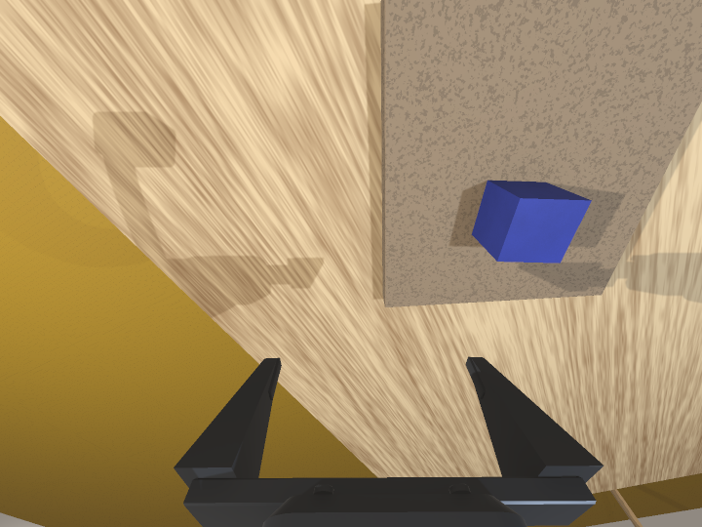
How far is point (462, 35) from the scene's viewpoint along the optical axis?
0.171 meters

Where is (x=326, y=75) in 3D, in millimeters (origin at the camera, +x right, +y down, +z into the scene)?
(-19, -140, 201)

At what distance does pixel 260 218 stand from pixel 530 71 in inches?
9.34

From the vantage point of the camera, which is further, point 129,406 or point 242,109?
point 129,406

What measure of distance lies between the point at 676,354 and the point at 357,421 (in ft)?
1.500

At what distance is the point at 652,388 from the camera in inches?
15.87

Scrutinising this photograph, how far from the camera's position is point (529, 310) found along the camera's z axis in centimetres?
32.1

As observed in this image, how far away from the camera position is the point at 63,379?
1.531 m

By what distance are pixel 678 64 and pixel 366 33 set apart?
210 millimetres

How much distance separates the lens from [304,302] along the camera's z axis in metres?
0.311

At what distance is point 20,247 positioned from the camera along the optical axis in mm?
1102

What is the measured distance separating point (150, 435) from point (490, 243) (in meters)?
2.519

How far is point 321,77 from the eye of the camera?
0.660 feet

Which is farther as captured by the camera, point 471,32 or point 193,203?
point 193,203

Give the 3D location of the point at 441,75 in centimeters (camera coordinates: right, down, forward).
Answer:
(6.1, -12.7, 18.1)

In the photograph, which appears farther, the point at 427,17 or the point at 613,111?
the point at 613,111

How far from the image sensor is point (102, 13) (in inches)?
7.15
